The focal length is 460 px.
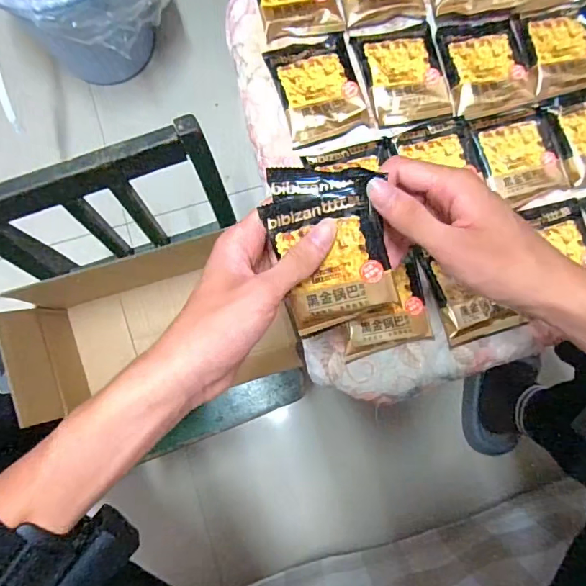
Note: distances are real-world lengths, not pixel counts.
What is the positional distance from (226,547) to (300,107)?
71.1 centimetres

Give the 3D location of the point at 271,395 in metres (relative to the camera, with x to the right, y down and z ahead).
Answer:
(-0.028, 0.135, 0.612)

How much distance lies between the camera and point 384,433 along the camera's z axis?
0.850m

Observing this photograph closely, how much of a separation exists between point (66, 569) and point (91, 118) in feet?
2.725

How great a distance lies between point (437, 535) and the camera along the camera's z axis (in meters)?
0.701

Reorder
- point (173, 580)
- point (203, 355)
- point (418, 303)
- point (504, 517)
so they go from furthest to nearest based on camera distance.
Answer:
point (173, 580) → point (504, 517) → point (418, 303) → point (203, 355)

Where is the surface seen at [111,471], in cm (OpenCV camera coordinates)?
(-10.0, 9.9, 26.2)

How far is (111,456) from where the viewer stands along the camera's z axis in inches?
10.21

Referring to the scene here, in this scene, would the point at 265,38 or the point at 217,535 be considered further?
the point at 217,535

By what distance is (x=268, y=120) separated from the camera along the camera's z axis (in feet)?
1.357

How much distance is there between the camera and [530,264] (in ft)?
0.875

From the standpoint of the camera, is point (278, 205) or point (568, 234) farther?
point (568, 234)

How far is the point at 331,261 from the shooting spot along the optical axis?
303mm

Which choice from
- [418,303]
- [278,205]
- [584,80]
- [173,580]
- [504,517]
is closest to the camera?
[278,205]

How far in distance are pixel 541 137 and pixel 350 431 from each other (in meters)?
0.601

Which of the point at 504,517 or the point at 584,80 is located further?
the point at 504,517

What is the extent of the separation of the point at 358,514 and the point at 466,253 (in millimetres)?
680

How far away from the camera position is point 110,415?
257 millimetres

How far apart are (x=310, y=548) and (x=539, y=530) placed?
1.225 feet

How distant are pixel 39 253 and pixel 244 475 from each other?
51.9 cm

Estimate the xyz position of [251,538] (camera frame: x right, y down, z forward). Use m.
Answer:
(-0.069, 0.415, 0.794)

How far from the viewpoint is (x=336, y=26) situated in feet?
1.393

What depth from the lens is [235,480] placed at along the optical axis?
0.818 meters
